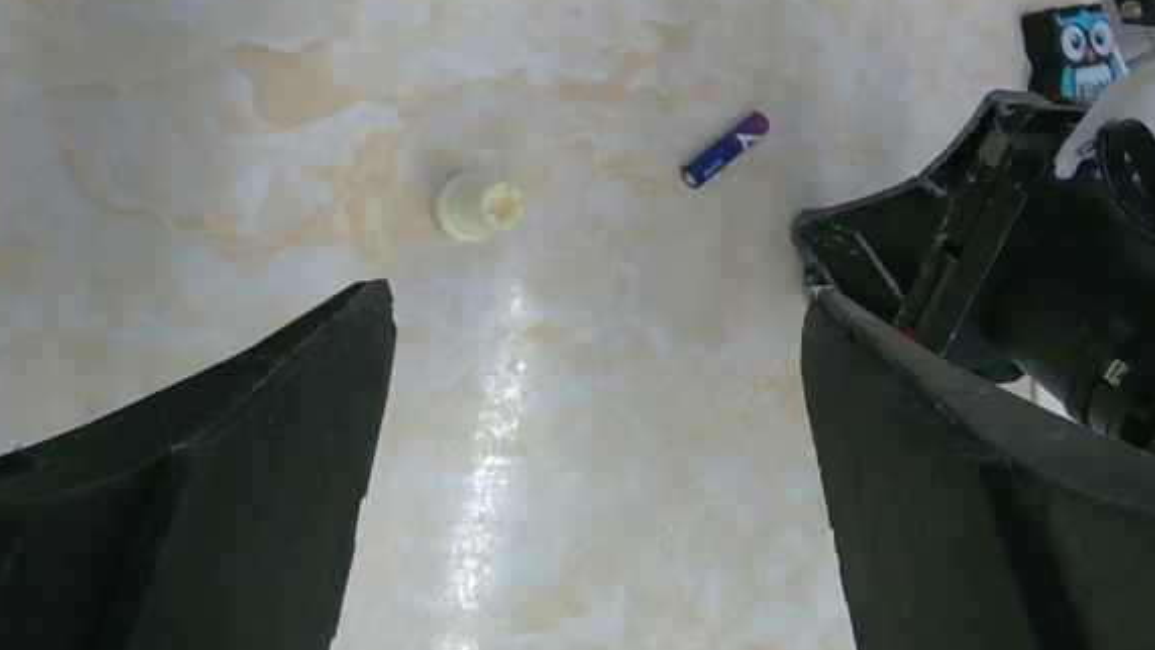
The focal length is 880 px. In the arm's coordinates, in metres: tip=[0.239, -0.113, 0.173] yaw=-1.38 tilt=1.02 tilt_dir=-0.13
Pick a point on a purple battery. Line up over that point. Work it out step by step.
Purple battery: at (744, 136)
Where the gripper would land: (368, 286)
Error right in the picture: about 0.146 m
Error up in the picture: about 0.058 m
Picture right, in the arm's axes = (cos(yaw), sin(yaw)) = (cos(-1.38), sin(-1.38)) = (0.190, -0.982)
Picture up, in the arm's axes = (-sin(yaw), cos(yaw)) = (0.982, 0.190)
Move = error right * picture right + error up * picture up = 0.146 * (0.190, -0.982) + 0.058 * (0.982, 0.190) = (0.085, -0.132) m
Target = tip + move = (0.239, -0.113) + (0.085, -0.132) = (0.324, -0.245) m
Distance to move = sqrt(0.085^2 + (-0.132)^2) = 0.157 m
Lined up before the move (within 0.02 m)? 0.157 >= 0.02, so no
